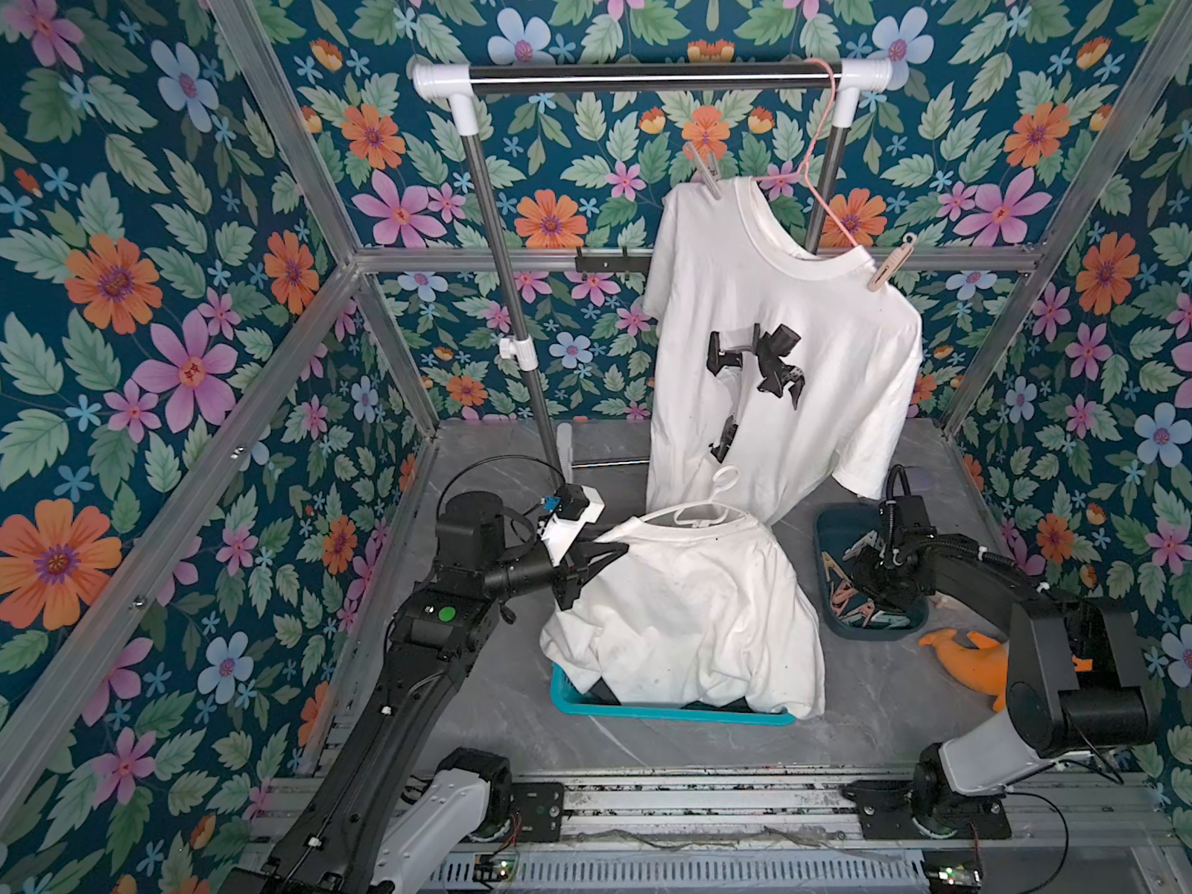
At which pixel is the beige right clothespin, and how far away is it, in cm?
(896, 263), 59.1 cm
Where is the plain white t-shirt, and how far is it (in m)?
(701, 603), 0.755 m
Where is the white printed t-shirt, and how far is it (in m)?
(781, 363), 0.768 m
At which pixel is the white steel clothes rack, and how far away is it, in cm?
(464, 85), 52.6 cm
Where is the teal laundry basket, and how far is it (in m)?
(597, 704), 0.807 m
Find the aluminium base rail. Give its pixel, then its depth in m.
(701, 831), 0.741 m
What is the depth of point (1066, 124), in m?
0.801
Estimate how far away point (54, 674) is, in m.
0.489
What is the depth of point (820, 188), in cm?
63.9
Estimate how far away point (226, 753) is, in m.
0.709
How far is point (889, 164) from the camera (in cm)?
84.4
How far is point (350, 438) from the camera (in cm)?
98.5
